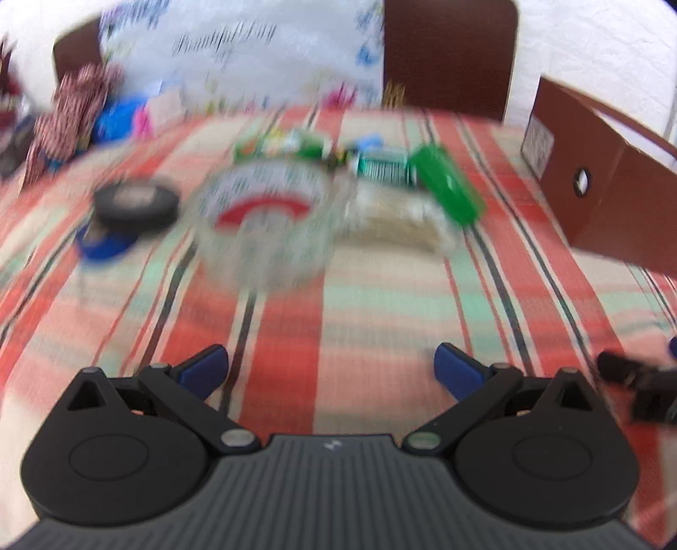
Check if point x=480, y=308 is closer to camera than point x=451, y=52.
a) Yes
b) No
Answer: a)
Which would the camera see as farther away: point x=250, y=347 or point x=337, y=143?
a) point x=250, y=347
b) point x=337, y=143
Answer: b)
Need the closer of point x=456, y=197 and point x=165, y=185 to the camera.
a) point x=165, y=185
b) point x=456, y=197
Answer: b)
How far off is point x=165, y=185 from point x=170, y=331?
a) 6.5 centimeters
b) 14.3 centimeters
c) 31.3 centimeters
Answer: b)
